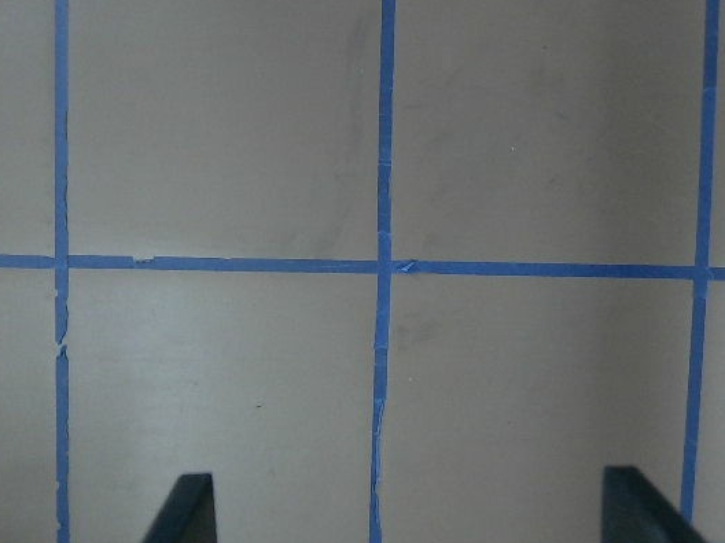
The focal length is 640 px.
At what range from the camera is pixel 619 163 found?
1.539 ft

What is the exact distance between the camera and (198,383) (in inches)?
19.17

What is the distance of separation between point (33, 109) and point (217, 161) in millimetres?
142

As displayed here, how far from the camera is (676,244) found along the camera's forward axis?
0.474m

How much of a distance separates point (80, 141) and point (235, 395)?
0.732 ft

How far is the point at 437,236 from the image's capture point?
1.559ft

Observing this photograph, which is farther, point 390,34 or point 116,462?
point 116,462

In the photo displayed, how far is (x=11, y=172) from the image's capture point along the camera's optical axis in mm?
472

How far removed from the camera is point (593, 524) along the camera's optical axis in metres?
0.495

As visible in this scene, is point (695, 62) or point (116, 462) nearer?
point (695, 62)

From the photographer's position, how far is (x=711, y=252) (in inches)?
18.69

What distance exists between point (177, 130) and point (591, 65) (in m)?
0.307

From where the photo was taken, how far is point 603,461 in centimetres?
49.0

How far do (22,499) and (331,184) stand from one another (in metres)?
0.343

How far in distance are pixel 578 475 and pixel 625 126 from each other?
0.264m

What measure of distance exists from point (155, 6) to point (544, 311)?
1.200ft

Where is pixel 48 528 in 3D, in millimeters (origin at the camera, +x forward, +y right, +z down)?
(498, -245, 201)

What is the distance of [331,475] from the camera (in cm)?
49.3

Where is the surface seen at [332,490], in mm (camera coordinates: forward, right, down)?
(494, -23, 168)

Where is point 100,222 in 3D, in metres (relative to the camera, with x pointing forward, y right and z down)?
(0.476, -0.196, -0.037)
